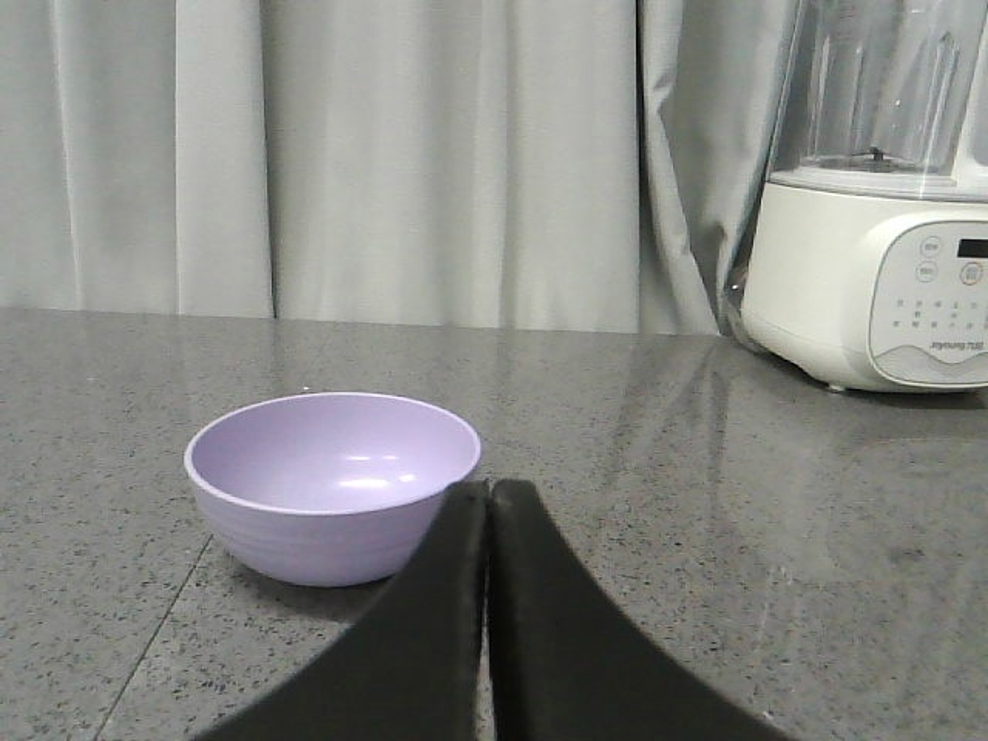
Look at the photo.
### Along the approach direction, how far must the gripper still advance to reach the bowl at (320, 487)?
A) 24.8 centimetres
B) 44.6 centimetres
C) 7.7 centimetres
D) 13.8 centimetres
A

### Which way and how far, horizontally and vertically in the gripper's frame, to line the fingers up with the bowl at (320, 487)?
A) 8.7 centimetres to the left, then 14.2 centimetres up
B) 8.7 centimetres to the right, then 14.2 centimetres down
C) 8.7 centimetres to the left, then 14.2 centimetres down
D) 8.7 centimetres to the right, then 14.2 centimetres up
C

